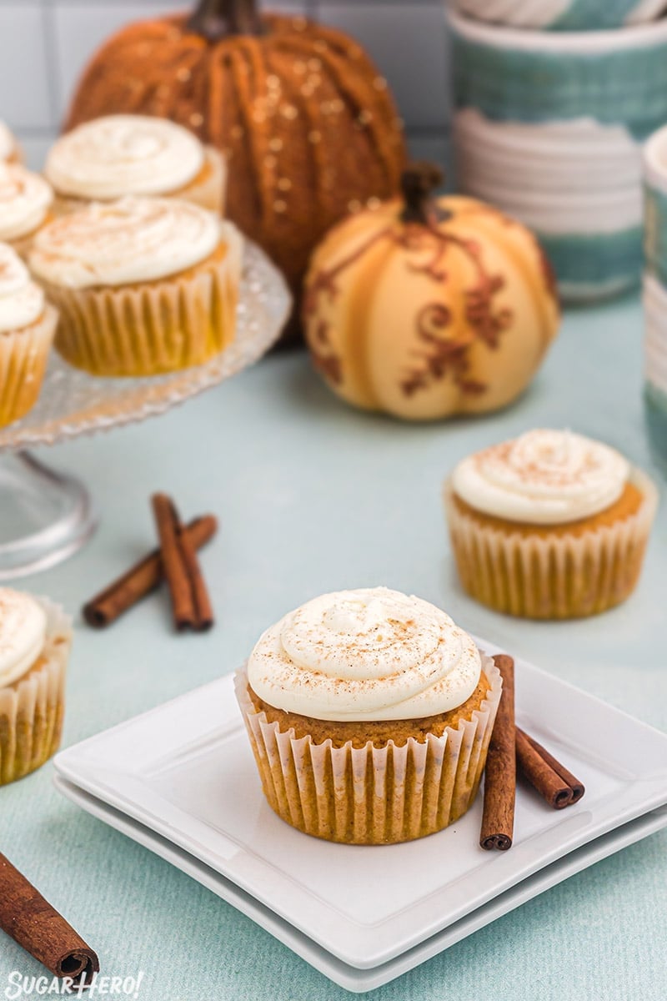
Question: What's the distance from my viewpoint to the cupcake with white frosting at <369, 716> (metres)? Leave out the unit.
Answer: 0.556

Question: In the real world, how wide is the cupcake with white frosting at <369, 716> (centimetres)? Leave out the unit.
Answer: 7.0

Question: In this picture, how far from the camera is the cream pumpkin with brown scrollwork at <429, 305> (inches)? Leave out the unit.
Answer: 32.3

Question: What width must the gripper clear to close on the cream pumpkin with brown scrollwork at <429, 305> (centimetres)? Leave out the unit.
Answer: 9.9

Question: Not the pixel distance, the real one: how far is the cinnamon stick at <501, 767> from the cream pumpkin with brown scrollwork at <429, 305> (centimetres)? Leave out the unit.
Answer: 28.2

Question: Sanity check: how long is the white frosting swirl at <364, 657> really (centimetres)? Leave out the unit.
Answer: 6.2

